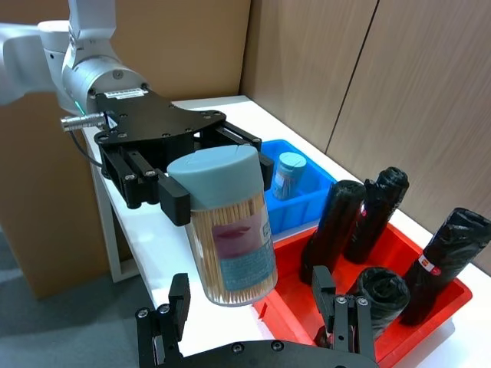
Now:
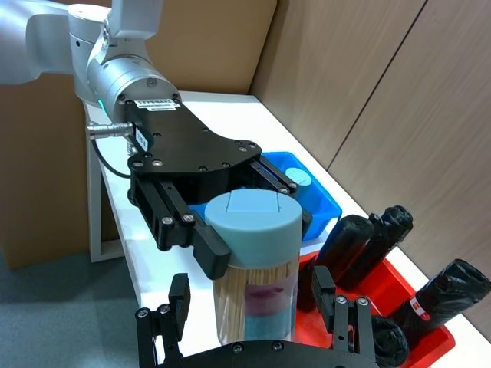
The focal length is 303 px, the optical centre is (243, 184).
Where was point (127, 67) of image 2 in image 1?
[95, 65]
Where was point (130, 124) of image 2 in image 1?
[102, 114]
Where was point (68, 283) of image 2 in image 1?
[94, 305]
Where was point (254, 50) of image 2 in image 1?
[236, 50]
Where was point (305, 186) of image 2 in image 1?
[300, 167]
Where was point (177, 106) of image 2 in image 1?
[146, 92]
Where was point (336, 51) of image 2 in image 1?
[314, 35]
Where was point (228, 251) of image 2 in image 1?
[186, 193]
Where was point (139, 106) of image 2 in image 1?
[108, 97]
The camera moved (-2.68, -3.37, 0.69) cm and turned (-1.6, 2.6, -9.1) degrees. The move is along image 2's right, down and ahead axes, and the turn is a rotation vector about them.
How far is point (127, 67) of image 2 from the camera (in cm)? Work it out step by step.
Same point in image 1: (95, 65)
Lens distortion: small
With the camera's turn undone = (95, 65) rotated by (1.6, -2.6, 9.1) degrees = (98, 28)
Shift in y = 28 - 67 = -39 px
Pixels from centre = 28 - 184 = -156 px
Depth = (focal length · move down - pixels from centre · move ahead) / shift = (303 · (-3.37) - (-156) · 0.69) / (-39) = (-1021.11 - (-107.64)) / (-39) = -913.47 / (-39) = 23.4 cm
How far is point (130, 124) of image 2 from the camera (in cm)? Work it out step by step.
Same point in image 1: (102, 114)
Lens distortion: small
With the camera's turn undone = (102, 114) rotated by (1.6, -2.6, 9.1) degrees = (98, 80)
Shift in y = 80 - 124 = -44 px
Pixels from centre = 80 - 184 = -104 px
Depth = (focal length · move down - pixels from centre · move ahead) / shift = (303 · (-3.37) - (-104) · 0.69) / (-44) = (-1021.11 - (-71.76)) / (-44) = -949.35 / (-44) = 21.6 cm
